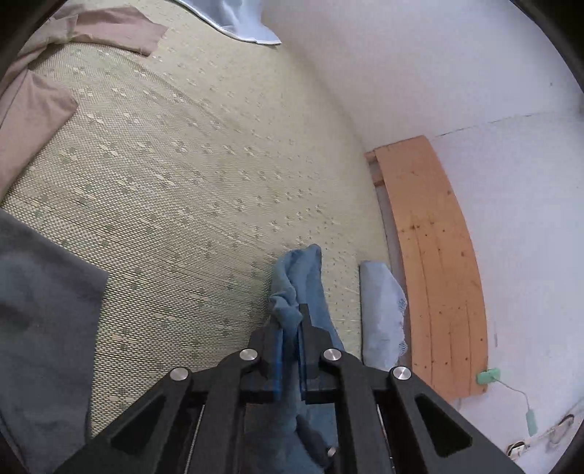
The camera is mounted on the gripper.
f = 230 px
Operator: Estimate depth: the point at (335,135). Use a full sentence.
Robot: Seen from the camera, the point at (335,135) lies at a depth of 78.0 centimetres.
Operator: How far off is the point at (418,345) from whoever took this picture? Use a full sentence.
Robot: In camera coordinates, the point at (418,345) has a depth of 85.9 centimetres.
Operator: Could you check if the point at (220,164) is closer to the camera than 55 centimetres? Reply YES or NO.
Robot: YES
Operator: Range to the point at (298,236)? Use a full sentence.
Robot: In camera coordinates, the point at (298,236) has a depth of 37.7 centimetres.
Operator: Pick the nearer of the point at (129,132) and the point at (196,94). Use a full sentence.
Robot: Weighing the point at (129,132) against the point at (196,94) for camera distance, the nearer is the point at (129,132).
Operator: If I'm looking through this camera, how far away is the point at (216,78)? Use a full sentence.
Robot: Measured from the camera, the point at (216,78) is 27.9 centimetres away.
